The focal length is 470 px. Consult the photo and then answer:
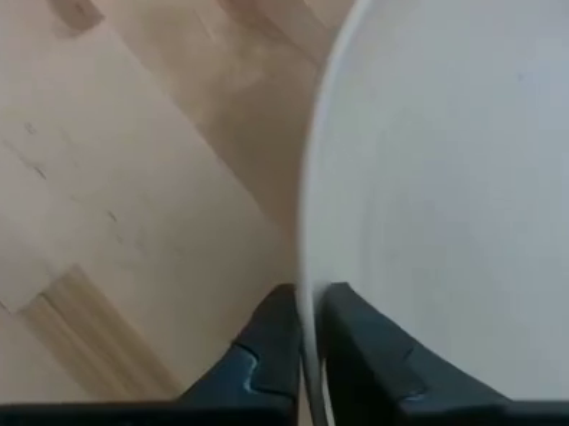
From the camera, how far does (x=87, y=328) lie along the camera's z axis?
11.0cm

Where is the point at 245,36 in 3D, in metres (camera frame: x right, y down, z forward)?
(-0.010, -0.044, 0.116)

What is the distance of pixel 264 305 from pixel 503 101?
0.083 metres

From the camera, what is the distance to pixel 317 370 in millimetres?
94

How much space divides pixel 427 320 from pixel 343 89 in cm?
6.1

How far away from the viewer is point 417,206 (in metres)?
0.118

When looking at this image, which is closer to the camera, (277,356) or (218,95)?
(277,356)

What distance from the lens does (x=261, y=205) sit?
11.5 cm

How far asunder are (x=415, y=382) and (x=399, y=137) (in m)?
0.070

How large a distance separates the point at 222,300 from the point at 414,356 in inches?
2.19

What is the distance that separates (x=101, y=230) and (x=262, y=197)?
0.129ft

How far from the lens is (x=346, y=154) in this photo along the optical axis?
113 millimetres

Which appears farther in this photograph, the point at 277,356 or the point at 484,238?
the point at 484,238

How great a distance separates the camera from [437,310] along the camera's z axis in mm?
118

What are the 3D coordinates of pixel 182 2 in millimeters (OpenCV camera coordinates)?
(-25, -51, 114)

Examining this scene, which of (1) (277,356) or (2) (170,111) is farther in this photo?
(2) (170,111)

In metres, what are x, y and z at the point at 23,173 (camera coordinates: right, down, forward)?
(-0.061, -0.009, 0.109)

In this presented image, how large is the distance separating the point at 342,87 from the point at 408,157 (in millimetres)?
24

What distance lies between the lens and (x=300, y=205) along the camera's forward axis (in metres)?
0.112

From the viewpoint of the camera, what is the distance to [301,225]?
0.365 feet

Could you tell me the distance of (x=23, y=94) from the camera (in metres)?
0.109
